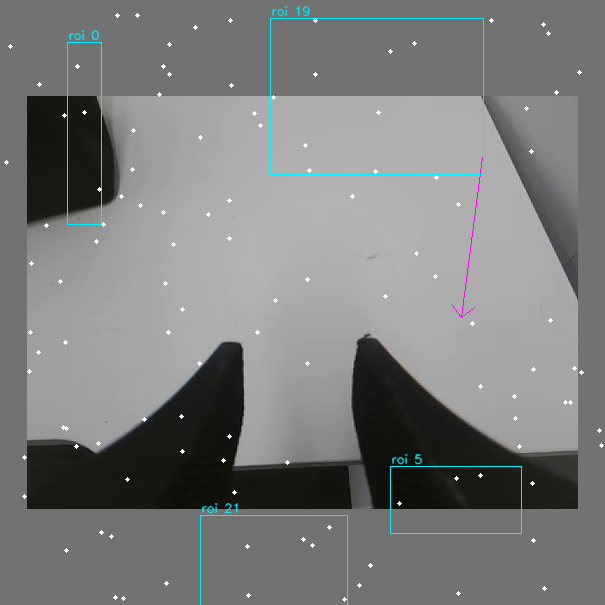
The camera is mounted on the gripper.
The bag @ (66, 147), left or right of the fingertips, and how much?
Left by 19.0 centimeters
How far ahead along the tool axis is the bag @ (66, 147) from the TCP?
27.8 centimeters
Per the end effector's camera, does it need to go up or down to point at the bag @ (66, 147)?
Up
